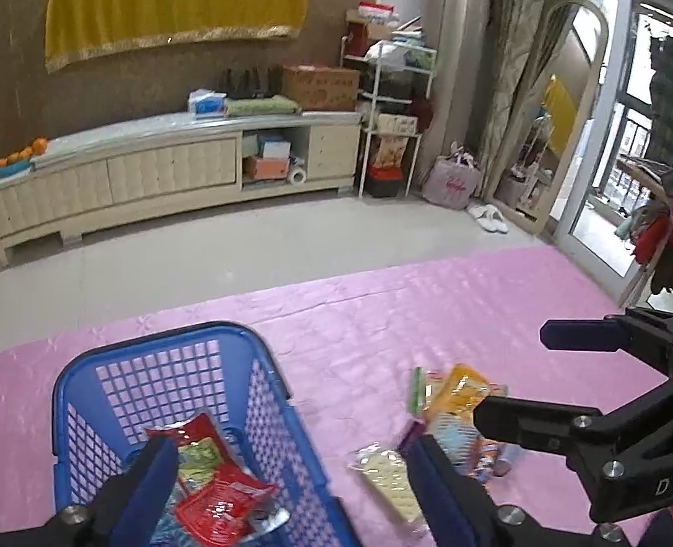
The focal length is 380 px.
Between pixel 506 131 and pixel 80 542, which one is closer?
pixel 80 542

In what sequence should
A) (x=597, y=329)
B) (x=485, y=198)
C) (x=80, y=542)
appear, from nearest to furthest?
1. (x=80, y=542)
2. (x=597, y=329)
3. (x=485, y=198)

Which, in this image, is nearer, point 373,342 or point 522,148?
point 373,342

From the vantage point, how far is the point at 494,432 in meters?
0.127

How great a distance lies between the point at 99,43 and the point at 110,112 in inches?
13.77

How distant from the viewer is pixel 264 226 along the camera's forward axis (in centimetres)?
151.0

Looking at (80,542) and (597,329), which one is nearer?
(80,542)

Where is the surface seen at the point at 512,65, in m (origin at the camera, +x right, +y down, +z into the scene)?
(0.958, -1.136, 1.660)

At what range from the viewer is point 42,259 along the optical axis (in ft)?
3.876

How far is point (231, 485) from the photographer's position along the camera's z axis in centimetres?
26.3

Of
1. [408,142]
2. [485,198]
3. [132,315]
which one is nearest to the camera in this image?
[132,315]

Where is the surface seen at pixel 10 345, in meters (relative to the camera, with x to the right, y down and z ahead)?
(-0.998, 0.178, 0.842)

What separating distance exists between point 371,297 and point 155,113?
4.880 feet

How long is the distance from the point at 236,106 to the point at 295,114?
0.825 ft

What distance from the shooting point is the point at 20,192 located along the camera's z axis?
41.18 inches

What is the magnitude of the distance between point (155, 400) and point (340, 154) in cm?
158.0

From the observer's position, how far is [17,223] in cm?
109.6

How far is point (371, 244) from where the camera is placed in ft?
4.981

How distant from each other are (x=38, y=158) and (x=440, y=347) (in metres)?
1.455

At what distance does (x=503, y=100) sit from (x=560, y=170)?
0.469 meters

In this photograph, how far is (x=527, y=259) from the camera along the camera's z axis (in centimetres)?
74.1

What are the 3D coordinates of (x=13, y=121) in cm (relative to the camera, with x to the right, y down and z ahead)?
(-135.3, -75.9, 112.1)

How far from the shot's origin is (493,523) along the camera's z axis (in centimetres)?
6.5
